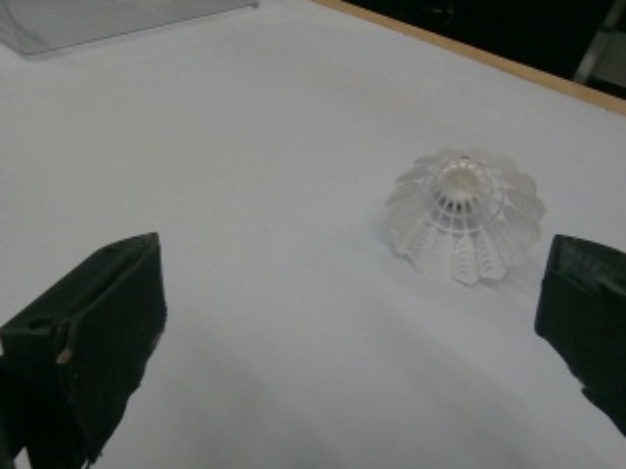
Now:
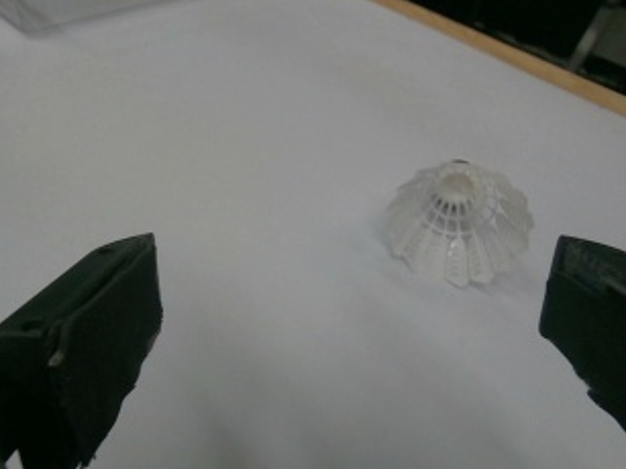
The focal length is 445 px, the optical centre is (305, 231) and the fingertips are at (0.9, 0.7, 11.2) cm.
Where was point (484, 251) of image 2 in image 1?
[494, 247]
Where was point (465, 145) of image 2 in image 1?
[467, 144]
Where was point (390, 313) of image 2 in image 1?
[394, 312]
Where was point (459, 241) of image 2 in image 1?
[467, 239]
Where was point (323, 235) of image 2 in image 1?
[321, 235]
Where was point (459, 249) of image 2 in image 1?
[467, 247]
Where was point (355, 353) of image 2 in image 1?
[358, 355]
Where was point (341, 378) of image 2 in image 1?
[342, 381]
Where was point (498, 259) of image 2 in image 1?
[509, 254]
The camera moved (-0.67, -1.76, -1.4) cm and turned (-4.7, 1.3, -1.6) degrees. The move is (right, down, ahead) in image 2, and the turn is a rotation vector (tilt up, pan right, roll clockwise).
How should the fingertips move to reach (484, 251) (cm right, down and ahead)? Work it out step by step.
Same point in image 1: (494, 247)
Lens distortion: small
Without the rotation = (494, 247) rotated by (4.7, -1.3, 1.6) degrees = (482, 216)
Disparity in y = 216 − 251 = -35 px
Pixels from centre = 216 − 231 = -15 px
Depth = (focal length × move down − pixels from centre × move ahead) / disparity = (445 × (-1.76) − (-15) × (-1.4)) / (-35) = (-783.2 − 21) / (-35) = -804.2 / (-35) = 23.0 cm
Right of the camera = (x − centre x) × depth / focal length = (484 − 305) × 23.0 / 445 = 9.3 cm
Down from the camera = (y − centre y) × depth / focal length = (251 − 231) × 23.0 / 445 = 1.0 cm
Offset = (right, down, depth) − fingertips = (9.3, 1.0, 23.0) − (0.9, 0.7, 11.2) = (8.4, 0.3, 11.8) cm
Between the fingers? no
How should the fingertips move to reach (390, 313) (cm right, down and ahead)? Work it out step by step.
Same point in image 1: (394, 312)
Lens distortion: small
Without the rotation = (394, 312) rotated by (4.7, -1.3, 1.6) degrees = (381, 277)
Disparity in y = 277 − 313 = -36 px
Pixels from centre = 277 − 231 = 46 px
Depth = (focal length × move down − pixels from centre × move ahead) / disparity = (445 × (-1.76) − 46 × (-1.4)) / (-36) = (-783.2 − (-64.4)) / (-36) = -718.8 / (-36) = 20.0 cm
Right of the camera = (x − centre x) × depth / focal length = (390 − 305) × 20.0 / 445 = 3.8 cm
Down from the camera = (y − centre y) × depth / focal length = (313 − 231) × 20.0 / 445 = 3.7 cm
Offset = (right, down, depth) − fingertips = (3.8, 3.7, 20.0) − (0.9, 0.7, 11.2) = (2.9, 3.0, 8.8) cm
Between the fingers? no
